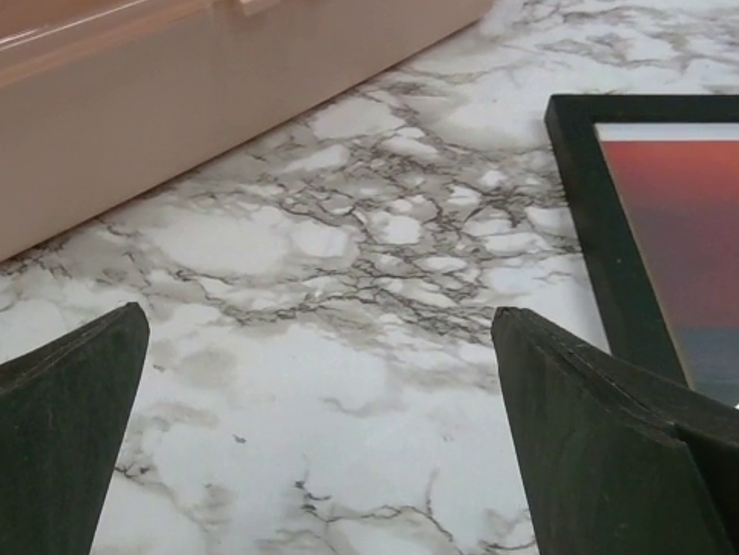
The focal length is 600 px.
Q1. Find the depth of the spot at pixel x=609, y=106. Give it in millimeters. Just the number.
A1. 367

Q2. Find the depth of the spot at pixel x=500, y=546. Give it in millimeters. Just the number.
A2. 238

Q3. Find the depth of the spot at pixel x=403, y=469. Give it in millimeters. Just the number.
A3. 254

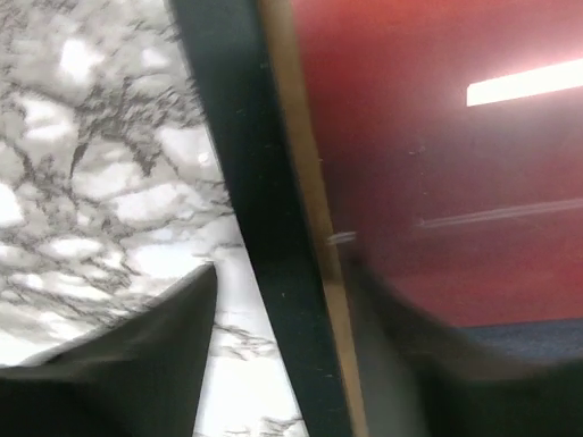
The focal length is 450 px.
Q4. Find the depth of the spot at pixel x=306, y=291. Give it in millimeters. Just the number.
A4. 150

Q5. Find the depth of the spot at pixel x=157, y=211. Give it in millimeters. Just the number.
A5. 156

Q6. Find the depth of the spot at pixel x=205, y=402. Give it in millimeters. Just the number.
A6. 83

